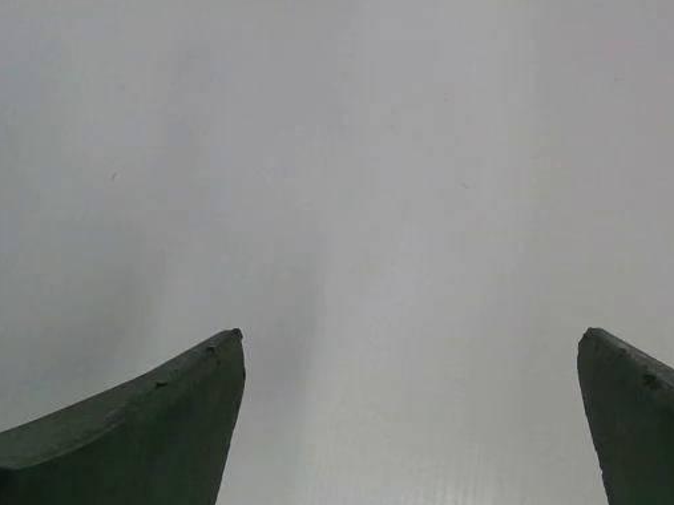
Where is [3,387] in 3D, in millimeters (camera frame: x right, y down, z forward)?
(-127, 52, 237)

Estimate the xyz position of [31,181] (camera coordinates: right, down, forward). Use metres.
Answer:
(-0.131, -0.030, 0.269)

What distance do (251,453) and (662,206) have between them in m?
0.281

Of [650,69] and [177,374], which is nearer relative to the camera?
[177,374]

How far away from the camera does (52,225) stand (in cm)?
26.3

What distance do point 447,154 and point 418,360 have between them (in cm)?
11.9

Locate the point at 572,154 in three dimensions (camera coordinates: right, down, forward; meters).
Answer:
(0.144, -0.060, 0.336)

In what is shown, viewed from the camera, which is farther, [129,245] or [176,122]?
[176,122]

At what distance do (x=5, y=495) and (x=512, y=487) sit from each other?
0.238 m

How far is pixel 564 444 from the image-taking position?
0.879 feet

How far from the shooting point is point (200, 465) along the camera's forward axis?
122mm

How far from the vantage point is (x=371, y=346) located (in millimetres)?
269

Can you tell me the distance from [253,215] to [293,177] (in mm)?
29

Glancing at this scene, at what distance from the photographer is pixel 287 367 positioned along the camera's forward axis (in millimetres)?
259

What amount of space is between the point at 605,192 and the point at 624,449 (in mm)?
257

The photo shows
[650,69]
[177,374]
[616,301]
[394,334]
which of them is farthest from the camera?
[650,69]

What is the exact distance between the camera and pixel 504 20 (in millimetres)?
365

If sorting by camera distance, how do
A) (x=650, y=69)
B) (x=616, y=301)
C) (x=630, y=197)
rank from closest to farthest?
(x=616, y=301) < (x=630, y=197) < (x=650, y=69)

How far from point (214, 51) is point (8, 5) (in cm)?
9.4

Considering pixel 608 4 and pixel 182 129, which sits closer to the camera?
pixel 182 129

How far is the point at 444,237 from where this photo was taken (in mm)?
298

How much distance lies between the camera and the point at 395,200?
0.300 metres

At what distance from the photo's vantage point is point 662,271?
1.041 feet
